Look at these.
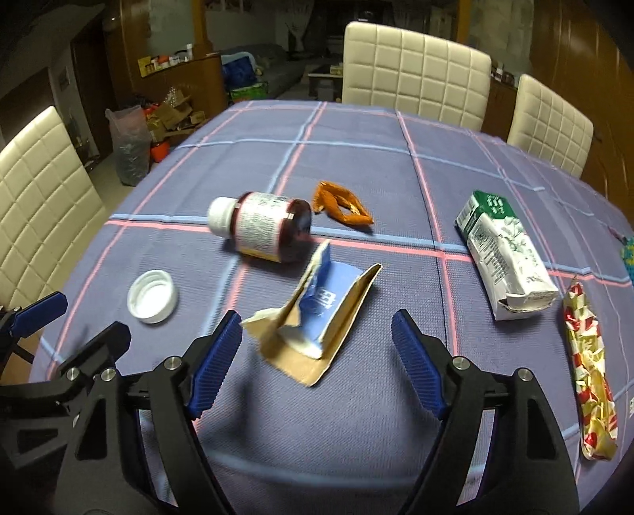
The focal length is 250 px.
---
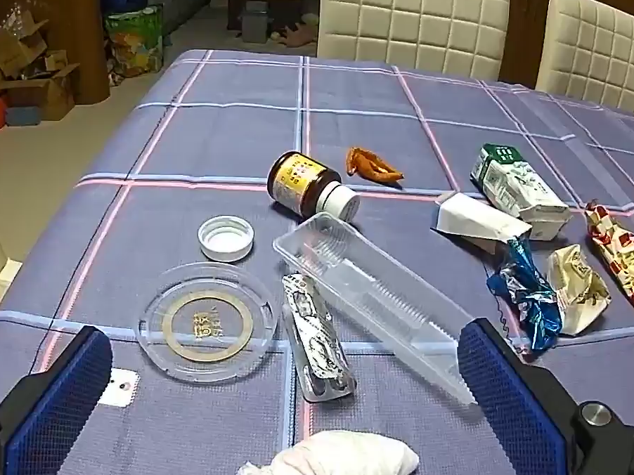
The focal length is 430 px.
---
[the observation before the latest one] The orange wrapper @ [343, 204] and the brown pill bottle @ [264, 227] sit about 8.8 cm from each other.
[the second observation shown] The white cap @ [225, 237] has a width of 4.3 cm.
